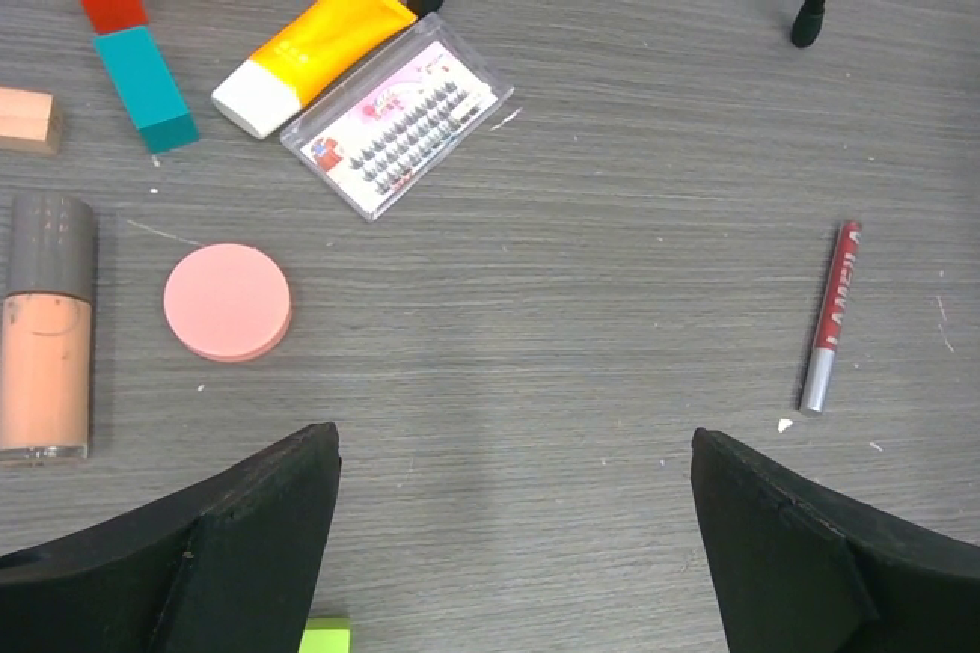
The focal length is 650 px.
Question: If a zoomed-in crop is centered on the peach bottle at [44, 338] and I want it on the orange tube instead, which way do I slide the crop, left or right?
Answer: right

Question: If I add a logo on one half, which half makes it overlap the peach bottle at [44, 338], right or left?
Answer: left

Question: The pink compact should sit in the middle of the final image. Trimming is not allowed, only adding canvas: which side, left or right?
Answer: left

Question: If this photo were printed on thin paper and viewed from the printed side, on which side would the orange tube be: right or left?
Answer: left

